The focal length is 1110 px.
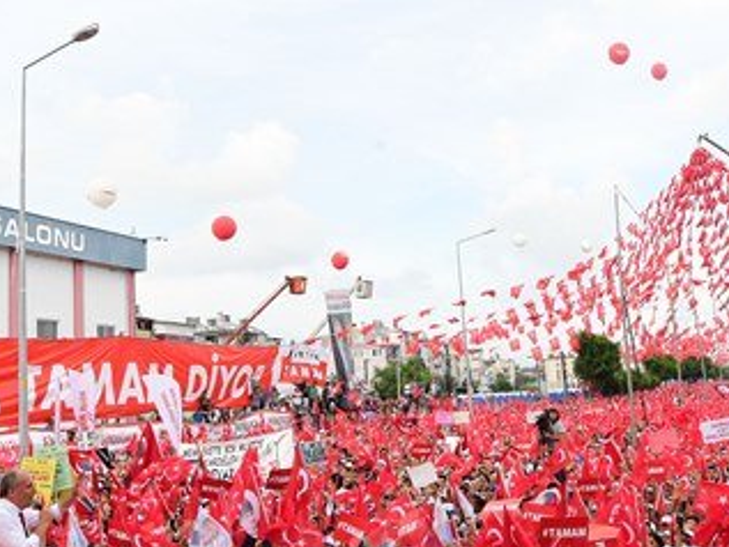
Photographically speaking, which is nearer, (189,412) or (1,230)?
(189,412)

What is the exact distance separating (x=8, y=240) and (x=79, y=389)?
20.8 metres

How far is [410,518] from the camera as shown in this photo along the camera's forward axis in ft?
34.1

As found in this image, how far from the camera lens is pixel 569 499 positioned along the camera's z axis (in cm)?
1061

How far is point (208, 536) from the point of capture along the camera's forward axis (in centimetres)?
1190

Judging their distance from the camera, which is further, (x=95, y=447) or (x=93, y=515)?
(x=95, y=447)

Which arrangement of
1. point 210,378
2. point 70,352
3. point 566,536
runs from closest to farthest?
point 566,536 < point 70,352 < point 210,378

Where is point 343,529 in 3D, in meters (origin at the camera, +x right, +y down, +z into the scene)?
(-0.18, 2.41, 10.62)

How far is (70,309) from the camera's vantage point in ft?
138

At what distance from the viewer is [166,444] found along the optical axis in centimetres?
1903

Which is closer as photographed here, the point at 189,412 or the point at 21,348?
the point at 21,348

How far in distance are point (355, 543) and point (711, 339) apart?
50.9 m

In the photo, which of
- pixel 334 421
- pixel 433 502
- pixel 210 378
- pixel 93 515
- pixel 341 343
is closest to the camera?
pixel 433 502

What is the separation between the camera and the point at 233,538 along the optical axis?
482 inches

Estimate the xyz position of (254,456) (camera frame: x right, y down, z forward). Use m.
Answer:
(-1.24, 2.09, 13.07)

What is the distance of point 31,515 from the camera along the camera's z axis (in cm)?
1400

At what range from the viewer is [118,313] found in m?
45.0

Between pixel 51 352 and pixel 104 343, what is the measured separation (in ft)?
6.00

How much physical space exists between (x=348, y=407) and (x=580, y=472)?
27.8 meters

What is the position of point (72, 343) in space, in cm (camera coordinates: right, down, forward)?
(-513, 123, 2056)

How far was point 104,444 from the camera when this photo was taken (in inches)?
854

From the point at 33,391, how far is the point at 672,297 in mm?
26975

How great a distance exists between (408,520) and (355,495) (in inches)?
154
